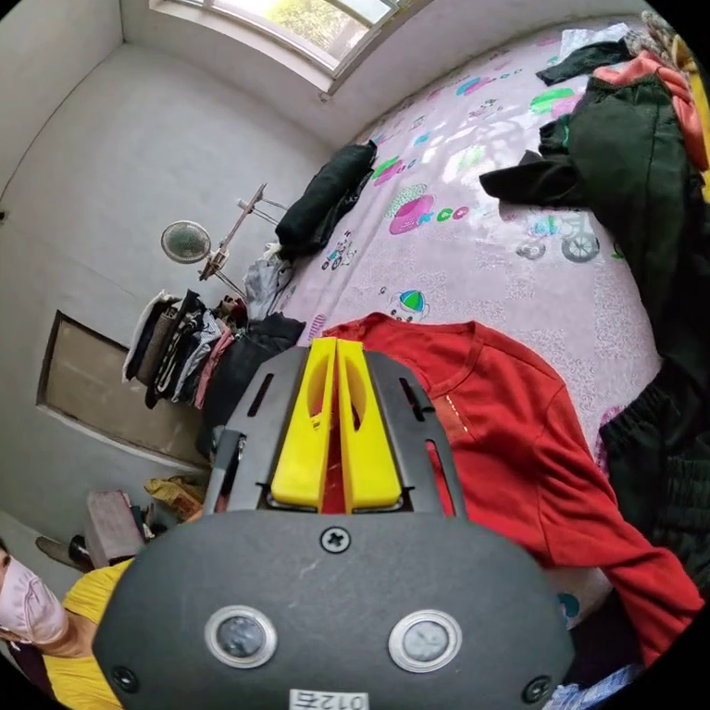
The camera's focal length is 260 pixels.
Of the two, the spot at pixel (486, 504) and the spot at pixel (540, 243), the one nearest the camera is the spot at pixel (486, 504).
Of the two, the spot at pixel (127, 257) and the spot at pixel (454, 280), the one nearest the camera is the spot at pixel (454, 280).
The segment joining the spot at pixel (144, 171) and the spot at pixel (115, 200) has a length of 0.34 metres.
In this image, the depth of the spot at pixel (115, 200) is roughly 1.23 metres.
